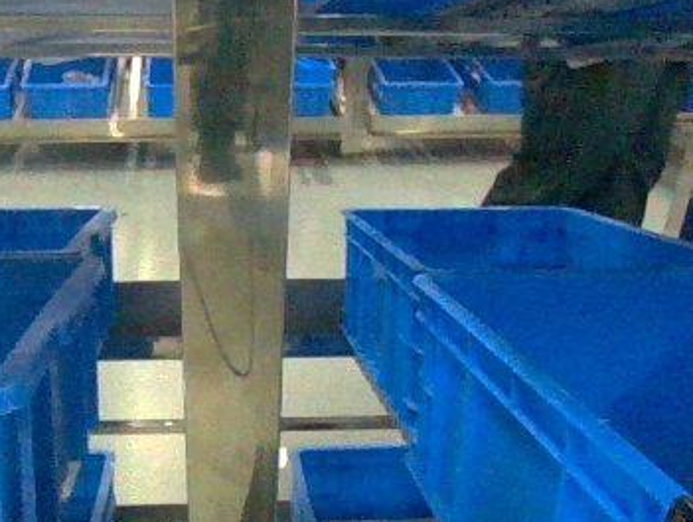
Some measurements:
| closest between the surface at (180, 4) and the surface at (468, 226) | the surface at (180, 4) |
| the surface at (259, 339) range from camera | 11.6 inches |
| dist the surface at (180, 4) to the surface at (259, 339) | 4.6 inches |
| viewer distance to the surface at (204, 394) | 11.8 inches |
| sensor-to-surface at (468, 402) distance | 21.2 inches |
